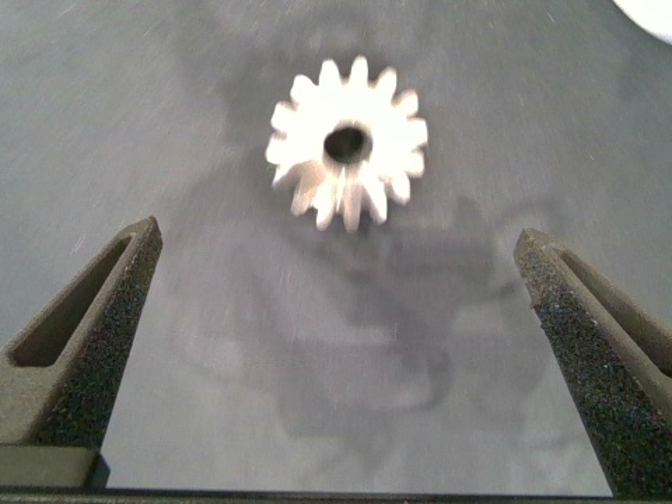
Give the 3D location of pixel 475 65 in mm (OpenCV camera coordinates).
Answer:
(50, -67, 166)

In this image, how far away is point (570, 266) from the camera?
11.2 cm

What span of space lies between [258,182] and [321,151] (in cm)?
4.1

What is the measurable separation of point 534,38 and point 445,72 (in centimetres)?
3.3

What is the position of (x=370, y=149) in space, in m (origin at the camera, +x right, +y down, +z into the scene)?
(0.010, -0.032, 0.144)

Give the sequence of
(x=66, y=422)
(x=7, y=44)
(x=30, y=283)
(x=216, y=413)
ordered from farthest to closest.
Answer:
(x=216, y=413) > (x=30, y=283) > (x=7, y=44) > (x=66, y=422)

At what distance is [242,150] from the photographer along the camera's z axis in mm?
168

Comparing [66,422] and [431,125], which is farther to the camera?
[431,125]

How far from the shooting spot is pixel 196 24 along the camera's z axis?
0.15 meters

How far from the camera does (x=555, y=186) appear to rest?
0.19 m

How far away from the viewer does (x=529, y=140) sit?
0.18m

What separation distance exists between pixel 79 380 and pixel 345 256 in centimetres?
12.4

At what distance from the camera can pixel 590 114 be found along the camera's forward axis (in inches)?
6.97

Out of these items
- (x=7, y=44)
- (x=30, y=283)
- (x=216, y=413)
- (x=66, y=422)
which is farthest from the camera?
(x=216, y=413)

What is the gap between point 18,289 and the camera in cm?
17.8

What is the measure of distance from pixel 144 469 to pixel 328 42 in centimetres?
20.9

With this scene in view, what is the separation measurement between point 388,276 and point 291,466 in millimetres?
109

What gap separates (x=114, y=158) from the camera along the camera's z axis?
0.16 m

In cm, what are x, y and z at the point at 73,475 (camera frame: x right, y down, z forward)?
(-3.5, 3.0, 5.7)

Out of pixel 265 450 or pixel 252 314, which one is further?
pixel 265 450

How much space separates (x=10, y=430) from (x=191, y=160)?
12.2 cm

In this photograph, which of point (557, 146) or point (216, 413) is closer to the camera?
point (557, 146)

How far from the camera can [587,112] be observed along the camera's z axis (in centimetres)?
17.7
